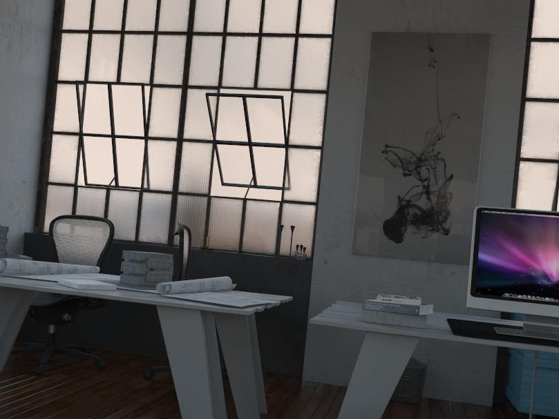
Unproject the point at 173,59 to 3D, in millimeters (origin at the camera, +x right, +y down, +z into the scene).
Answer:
(-896, -1272, 5263)

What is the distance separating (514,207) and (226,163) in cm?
233

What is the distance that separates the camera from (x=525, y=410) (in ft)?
12.5

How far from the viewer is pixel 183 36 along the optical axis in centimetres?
526

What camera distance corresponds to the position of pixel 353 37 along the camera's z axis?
4646 millimetres

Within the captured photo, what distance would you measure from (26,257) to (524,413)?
340cm

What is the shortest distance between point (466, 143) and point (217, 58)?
216 cm

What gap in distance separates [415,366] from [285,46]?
272 centimetres

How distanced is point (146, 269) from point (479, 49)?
284cm

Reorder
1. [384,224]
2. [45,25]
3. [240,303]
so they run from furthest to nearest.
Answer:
[45,25]
[384,224]
[240,303]

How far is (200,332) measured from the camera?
2.64 meters

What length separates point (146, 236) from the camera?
204 inches

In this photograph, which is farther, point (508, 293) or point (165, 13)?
point (165, 13)

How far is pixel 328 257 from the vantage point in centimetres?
455

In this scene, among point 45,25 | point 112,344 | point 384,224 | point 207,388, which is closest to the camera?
point 207,388

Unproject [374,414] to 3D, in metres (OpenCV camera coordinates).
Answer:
(0.39, 0.84, 2.47)

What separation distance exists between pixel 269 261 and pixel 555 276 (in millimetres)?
2457

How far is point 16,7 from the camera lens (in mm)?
4973

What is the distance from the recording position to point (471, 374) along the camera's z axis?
169 inches

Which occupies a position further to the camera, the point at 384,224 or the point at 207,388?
the point at 384,224

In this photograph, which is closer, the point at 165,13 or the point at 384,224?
the point at 384,224

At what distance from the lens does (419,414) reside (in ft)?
12.6

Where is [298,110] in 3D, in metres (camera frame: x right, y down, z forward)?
(0.15, -0.80, 5.02)
